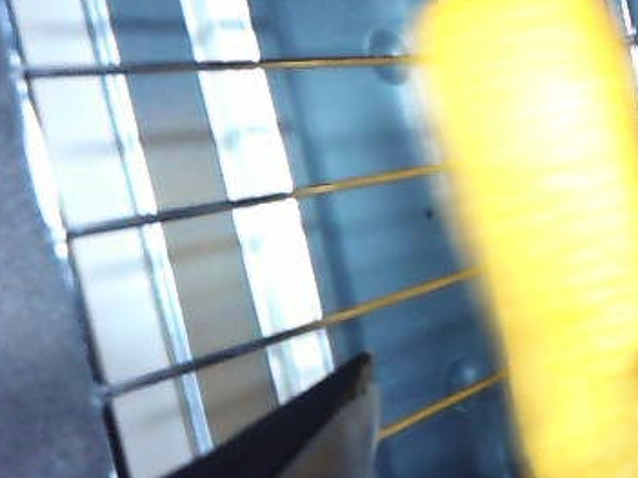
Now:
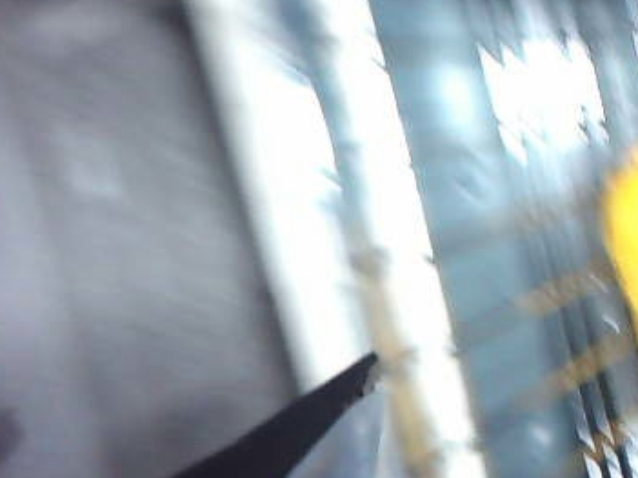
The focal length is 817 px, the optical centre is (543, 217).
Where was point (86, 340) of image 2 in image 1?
out of view
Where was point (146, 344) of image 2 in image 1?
out of view
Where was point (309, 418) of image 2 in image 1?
on the gripper
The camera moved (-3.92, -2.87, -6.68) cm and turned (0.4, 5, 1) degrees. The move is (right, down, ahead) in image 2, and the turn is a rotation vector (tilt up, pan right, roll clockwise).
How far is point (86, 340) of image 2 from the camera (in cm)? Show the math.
In image 1: out of view, so can't triangulate
Depth ~ 20.0 cm
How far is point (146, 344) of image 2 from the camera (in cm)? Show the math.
In image 1: out of view, so can't triangulate
Depth ~ 21.3 cm
